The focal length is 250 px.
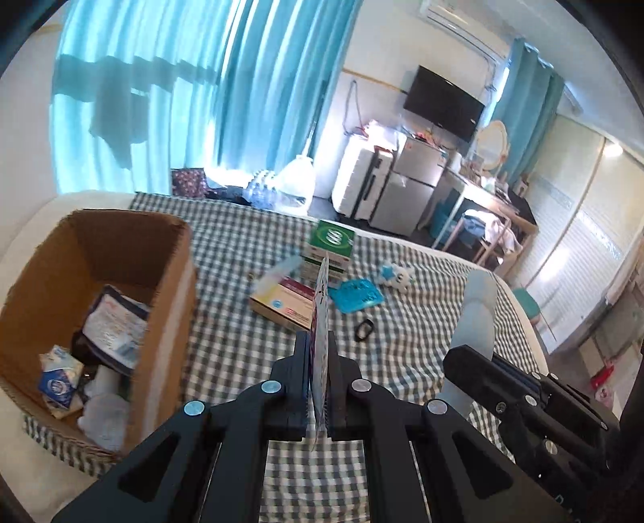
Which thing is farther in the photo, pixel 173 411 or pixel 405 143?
pixel 405 143

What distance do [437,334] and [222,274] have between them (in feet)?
1.40

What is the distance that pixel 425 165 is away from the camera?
1.58m

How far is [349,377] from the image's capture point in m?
0.09

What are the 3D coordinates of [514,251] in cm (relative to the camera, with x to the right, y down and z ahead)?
(152.6, -18.1, 140.5)

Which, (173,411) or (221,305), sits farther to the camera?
(221,305)

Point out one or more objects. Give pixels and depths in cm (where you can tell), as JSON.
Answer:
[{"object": "checkered cloth", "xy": [242, 342], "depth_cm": 34.1}, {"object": "open cardboard box", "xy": [169, 258]}, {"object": "flat white snack packet", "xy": [321, 322]}, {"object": "blue packet", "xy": [356, 296], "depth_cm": 45.2}, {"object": "black clip", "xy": [363, 331], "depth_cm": 40.7}, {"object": "flat carton", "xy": [282, 302], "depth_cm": 37.9}]

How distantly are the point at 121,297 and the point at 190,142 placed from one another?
175.2 cm

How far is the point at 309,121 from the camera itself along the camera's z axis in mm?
1759

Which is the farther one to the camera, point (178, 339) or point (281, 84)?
point (281, 84)

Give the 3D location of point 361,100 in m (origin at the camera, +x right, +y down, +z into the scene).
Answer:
(0.389, -1.397, 1.588)

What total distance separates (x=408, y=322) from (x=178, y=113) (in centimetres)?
170.0

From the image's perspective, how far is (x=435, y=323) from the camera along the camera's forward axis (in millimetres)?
458

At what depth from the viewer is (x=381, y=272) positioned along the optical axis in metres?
0.48

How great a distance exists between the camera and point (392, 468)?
4.6cm

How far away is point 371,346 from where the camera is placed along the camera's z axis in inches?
15.31

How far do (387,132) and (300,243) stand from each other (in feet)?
5.05

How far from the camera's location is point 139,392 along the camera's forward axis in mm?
140
